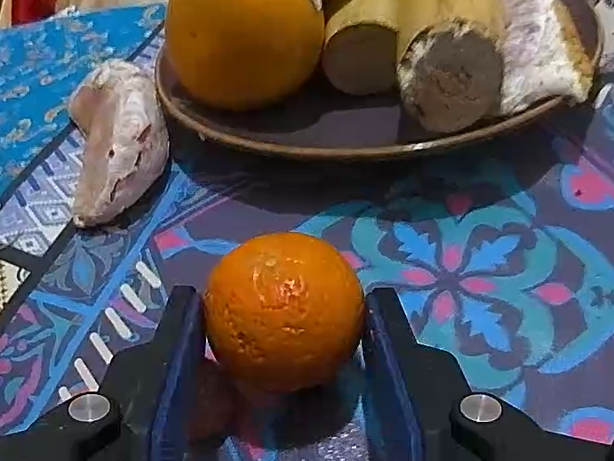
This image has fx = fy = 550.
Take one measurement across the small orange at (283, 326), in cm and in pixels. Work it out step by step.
Physical span ≈ 3.5 cm
Edges: (283, 233), (283, 392)
Span in pixels = 392 - 233 = 159 px
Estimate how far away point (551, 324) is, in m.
0.13
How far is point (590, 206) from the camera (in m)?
0.15
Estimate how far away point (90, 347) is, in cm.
15.4
